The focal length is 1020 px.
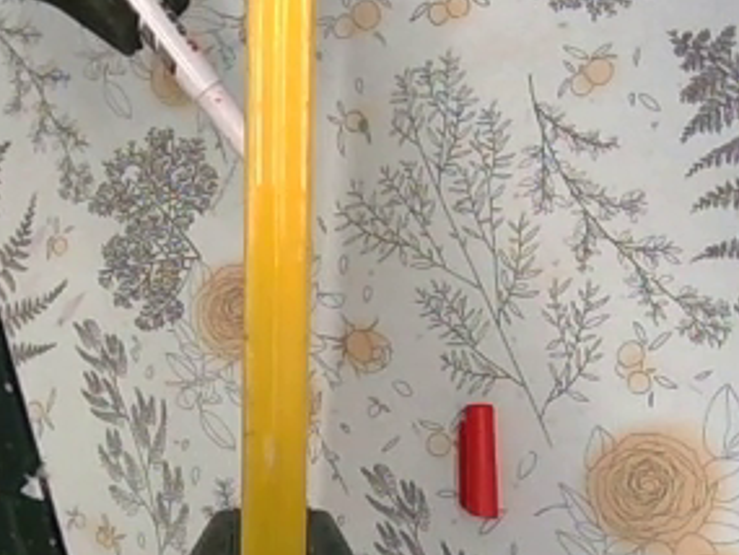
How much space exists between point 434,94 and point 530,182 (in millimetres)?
52

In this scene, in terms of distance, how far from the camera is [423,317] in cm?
39.5

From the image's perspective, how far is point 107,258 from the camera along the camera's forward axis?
43.4 centimetres

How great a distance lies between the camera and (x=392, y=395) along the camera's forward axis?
393 millimetres

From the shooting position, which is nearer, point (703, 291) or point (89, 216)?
point (703, 291)

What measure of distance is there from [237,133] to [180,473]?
0.621 feet

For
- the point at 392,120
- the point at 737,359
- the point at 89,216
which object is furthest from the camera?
the point at 89,216

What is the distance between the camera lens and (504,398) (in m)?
0.38

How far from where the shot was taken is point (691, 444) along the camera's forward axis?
36.3 cm

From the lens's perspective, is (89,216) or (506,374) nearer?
(506,374)

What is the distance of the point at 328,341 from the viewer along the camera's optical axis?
1.322 feet

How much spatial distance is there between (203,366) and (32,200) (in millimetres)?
113

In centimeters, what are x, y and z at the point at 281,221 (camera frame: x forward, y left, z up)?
(9.8, 0.9, 0.5)

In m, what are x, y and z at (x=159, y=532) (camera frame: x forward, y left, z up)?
(0.408, 0.087, -0.105)

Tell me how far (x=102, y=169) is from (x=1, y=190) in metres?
0.05

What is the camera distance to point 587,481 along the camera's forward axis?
0.37 metres

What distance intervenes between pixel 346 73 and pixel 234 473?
0.17m

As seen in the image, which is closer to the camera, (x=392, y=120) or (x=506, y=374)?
(x=506, y=374)

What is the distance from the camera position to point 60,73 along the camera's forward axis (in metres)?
0.45

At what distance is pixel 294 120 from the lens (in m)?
0.10

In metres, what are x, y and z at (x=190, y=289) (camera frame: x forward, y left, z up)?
(0.422, 0.075, -0.005)

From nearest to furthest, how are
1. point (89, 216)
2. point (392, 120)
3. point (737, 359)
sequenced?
point (737, 359) < point (392, 120) < point (89, 216)

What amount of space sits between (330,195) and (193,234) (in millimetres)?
61
